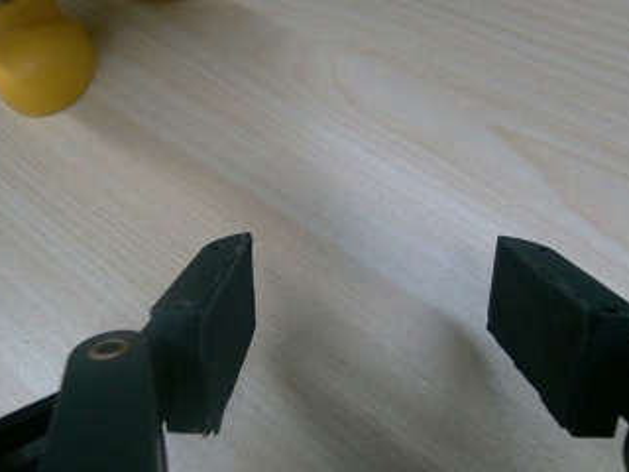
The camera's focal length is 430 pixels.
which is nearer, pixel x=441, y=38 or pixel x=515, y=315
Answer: Comparing pixel x=441, y=38 and pixel x=515, y=315, the smaller distance from the camera belongs to pixel x=515, y=315.
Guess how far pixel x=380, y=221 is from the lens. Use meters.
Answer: From the viewpoint of this photo, pixel x=380, y=221 is 0.133 m away.
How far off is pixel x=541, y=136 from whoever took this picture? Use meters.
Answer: The image puts pixel x=541, y=136 at a depth of 0.144 m.
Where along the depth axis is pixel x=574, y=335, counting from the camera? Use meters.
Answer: Pixel x=574, y=335 sits 0.067 m from the camera.
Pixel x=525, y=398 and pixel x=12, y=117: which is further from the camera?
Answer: Of pixel x=525, y=398 and pixel x=12, y=117, the one farther from the camera is pixel x=12, y=117.
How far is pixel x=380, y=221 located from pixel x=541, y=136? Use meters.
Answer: Pixel x=380, y=221 and pixel x=541, y=136 are 0.066 m apart.
